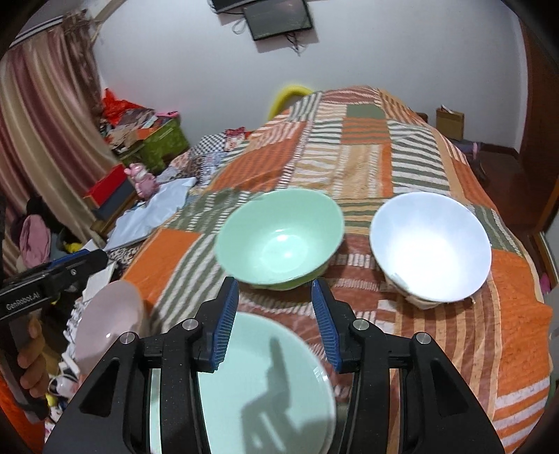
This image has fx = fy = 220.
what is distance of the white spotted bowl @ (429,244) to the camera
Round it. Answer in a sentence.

The distance from the camera to the white spotted bowl @ (429,244) is 21 centimetres.

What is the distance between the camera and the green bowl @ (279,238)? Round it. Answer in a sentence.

The estimated depth of the green bowl @ (279,238) from the camera is 29 centimetres.

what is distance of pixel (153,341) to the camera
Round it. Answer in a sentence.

The camera's distance to pixel (153,341) comes out to 7 centimetres.

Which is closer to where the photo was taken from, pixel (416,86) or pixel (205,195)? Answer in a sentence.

Between pixel (205,195) and pixel (416,86), the nearer to the camera turns out to be pixel (205,195).

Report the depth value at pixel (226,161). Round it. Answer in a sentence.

Pixel (226,161) lies at roughly 64 centimetres from the camera.

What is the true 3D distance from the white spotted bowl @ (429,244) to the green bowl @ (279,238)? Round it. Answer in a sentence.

The distance from the white spotted bowl @ (429,244) to the green bowl @ (279,238) is 20 centimetres.

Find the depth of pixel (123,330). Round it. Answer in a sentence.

The picture puts pixel (123,330) at a depth of 24 centimetres.

